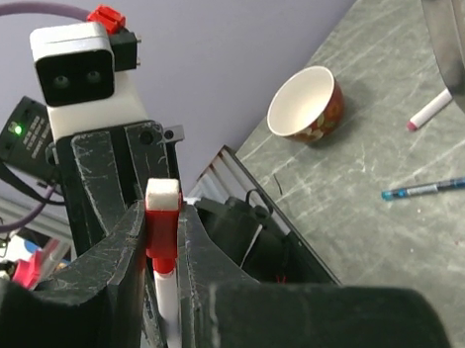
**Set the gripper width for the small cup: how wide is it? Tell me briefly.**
Just about 11.4 centimeters.

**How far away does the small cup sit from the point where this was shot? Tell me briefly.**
59.7 centimeters or so.

